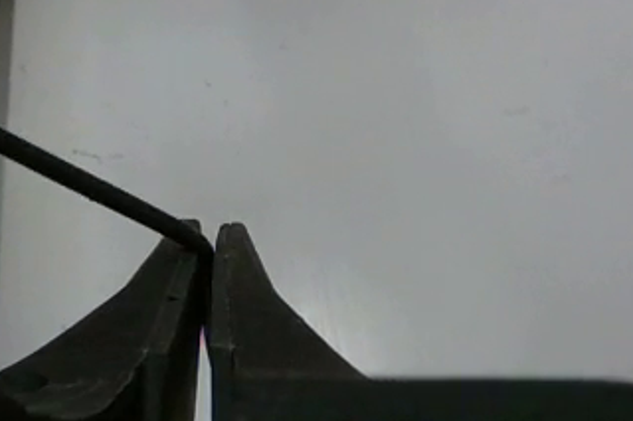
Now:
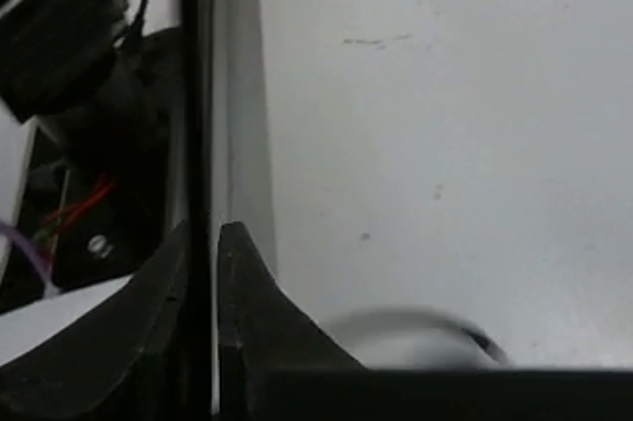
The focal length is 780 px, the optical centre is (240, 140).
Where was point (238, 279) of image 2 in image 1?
on the gripper
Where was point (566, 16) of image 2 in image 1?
[236, 159]
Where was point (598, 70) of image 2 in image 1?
[248, 208]
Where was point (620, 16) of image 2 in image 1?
[271, 165]
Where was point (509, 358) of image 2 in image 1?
out of view
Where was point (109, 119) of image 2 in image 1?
out of view
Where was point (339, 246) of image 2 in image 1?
[44, 332]
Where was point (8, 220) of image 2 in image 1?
out of view
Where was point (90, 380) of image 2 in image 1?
on the gripper
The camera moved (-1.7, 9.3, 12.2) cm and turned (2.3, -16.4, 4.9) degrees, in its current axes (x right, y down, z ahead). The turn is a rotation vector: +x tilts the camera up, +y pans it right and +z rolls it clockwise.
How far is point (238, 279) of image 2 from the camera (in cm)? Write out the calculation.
Match in image 1: it moves with the camera, so can't triangulate
Depth ≈ 10.8 cm
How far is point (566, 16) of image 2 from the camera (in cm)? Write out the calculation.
Match in image 1: (236, 159)
Lens distortion: small
With the camera's turn undone = (236, 159) rotated by (-2.3, 16.4, -4.9) degrees = (468, 182)
Disparity in y = 182 − 16 = 166 px
Pixels from centre = 182 − 140 = 42 px
Depth = (focal length × move down − pixels from centre × move ahead) ÷ disparity = (780 × 9.3 − 42 × 12.2) ÷ 166 = (7254 − 512.4) ÷ 166 = 6741.6 ÷ 166 = 40.6 cm
